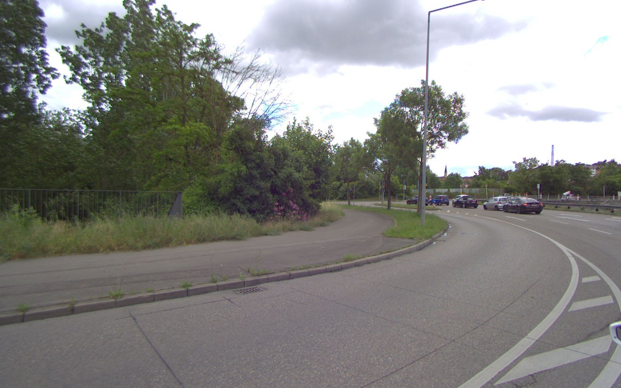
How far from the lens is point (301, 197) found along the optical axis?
17222mm

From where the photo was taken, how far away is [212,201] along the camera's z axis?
14.2 meters

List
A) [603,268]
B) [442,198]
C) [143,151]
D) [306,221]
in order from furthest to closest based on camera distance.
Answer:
[442,198]
[143,151]
[306,221]
[603,268]

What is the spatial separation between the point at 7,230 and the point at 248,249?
536 cm

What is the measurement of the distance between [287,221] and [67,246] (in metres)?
7.58

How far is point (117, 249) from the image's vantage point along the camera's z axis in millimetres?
7710

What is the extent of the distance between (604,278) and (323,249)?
19.4 ft

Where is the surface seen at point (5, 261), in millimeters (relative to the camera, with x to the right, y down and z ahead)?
(-5884, 1255, 6246)

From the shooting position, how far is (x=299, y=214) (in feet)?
54.2

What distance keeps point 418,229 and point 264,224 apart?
6.76m

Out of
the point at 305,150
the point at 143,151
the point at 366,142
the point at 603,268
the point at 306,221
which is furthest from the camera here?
the point at 366,142

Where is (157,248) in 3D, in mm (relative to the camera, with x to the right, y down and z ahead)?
(-3800, 1291, 8015)

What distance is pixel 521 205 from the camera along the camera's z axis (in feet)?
98.9

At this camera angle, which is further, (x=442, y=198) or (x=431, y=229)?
(x=442, y=198)

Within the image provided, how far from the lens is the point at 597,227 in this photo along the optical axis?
16723 mm

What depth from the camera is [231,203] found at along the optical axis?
44.5 feet

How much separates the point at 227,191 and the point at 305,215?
199 inches

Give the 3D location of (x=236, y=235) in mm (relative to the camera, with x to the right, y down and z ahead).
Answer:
(-2358, 1287, 10351)

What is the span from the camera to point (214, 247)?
8376mm

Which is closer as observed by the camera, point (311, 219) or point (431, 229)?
point (431, 229)

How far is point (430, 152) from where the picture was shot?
85.0ft

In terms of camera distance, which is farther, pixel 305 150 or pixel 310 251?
pixel 305 150

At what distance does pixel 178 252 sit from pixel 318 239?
4.29 meters
